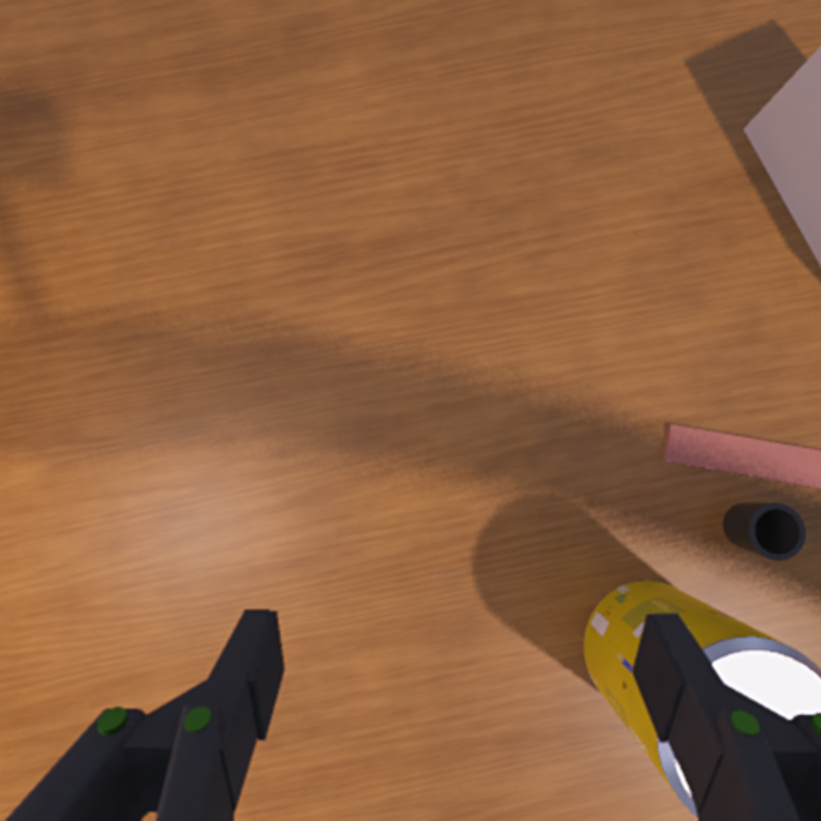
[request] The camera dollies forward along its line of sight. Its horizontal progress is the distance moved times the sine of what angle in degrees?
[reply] 6
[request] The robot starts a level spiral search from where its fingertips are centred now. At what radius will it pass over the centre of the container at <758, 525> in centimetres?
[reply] 17.7
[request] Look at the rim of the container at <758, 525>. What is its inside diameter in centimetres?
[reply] 2.4
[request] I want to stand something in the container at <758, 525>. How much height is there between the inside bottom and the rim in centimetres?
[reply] 2.7
